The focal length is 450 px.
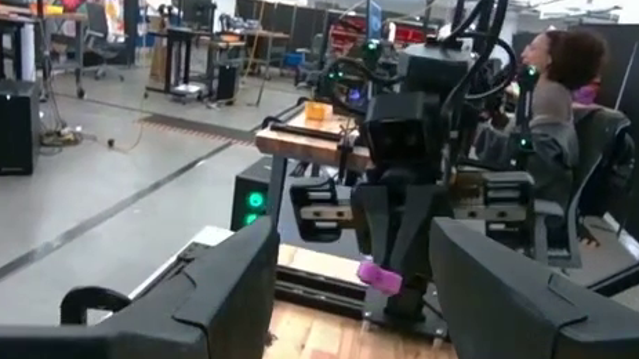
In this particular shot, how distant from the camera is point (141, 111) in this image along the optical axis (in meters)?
5.36

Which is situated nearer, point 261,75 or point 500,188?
point 500,188

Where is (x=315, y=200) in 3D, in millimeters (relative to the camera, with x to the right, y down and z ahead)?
(-3, 18, 377)

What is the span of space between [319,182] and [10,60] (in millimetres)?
4403

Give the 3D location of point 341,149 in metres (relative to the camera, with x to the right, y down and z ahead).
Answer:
(0.086, -0.116, 1.737)

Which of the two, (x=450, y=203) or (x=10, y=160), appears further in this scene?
(x=10, y=160)

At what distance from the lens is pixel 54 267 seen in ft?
7.25

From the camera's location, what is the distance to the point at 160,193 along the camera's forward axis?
323.2 centimetres

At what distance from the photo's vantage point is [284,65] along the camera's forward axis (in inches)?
228.28

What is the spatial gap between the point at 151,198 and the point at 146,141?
138.6 centimetres

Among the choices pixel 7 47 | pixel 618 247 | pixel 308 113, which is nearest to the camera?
pixel 308 113

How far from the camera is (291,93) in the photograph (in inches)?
229.88

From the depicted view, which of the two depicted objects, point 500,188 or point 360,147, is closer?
point 500,188

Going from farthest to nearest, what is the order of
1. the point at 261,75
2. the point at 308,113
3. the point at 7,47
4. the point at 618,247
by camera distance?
the point at 261,75 → the point at 7,47 → the point at 618,247 → the point at 308,113

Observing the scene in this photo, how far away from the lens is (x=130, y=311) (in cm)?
6.3

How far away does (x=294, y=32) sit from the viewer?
5605 mm

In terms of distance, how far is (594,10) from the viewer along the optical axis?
184.93 inches

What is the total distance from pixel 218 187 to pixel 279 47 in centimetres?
283.8

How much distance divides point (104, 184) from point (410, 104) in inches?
131.34

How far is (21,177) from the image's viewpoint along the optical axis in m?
3.13

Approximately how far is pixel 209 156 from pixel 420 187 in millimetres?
4026

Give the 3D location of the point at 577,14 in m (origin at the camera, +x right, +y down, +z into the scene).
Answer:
(2.822, -1.803, 4.777)

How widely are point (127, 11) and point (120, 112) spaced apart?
1.37 metres
